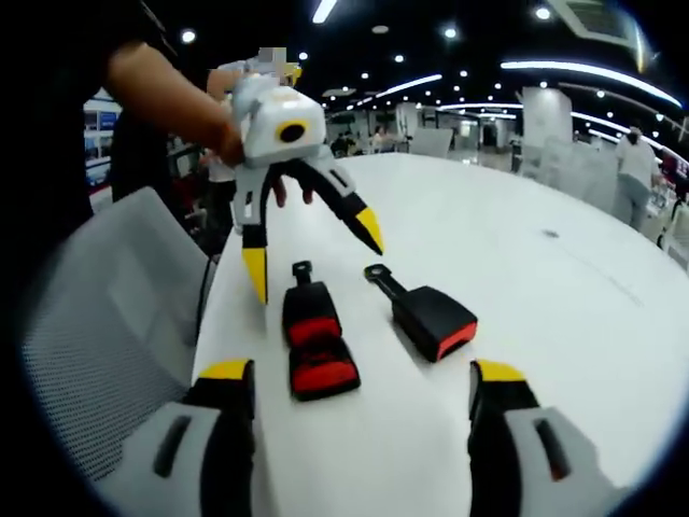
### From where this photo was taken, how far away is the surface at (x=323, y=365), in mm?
152mm

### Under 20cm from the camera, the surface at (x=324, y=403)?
yes

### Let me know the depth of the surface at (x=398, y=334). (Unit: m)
0.205m

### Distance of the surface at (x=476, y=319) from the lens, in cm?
16.8cm

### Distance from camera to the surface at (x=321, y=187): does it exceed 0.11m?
yes

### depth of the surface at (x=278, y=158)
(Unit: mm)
188mm

